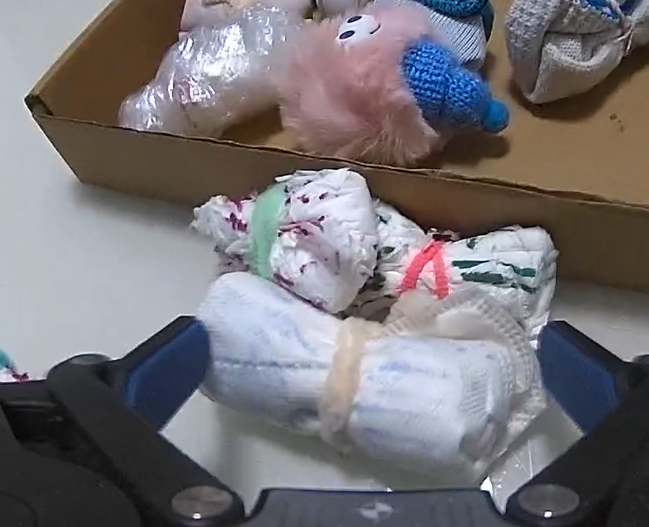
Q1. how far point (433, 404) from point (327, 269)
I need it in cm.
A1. 4.4 centimeters

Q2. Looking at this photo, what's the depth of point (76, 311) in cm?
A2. 21.7 centimeters

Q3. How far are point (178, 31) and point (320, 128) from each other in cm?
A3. 13.3 centimeters

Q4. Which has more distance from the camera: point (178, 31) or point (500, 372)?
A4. point (178, 31)

